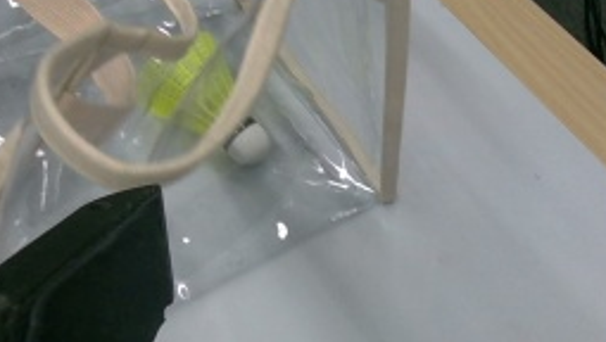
Camera distance of the bag at column 155, row 103?

In camera coordinates, the bag at column 155, row 103 has a depth of 34.4 cm.

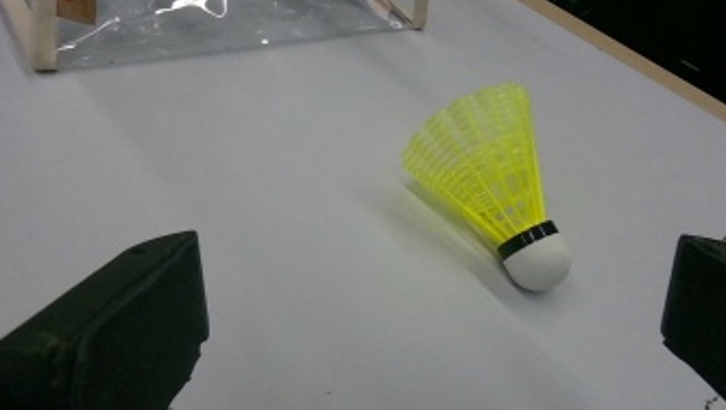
Camera distance of the shuttlecock at column 482, row 173?

In camera coordinates, the shuttlecock at column 482, row 173 has a depth of 19.1 cm.

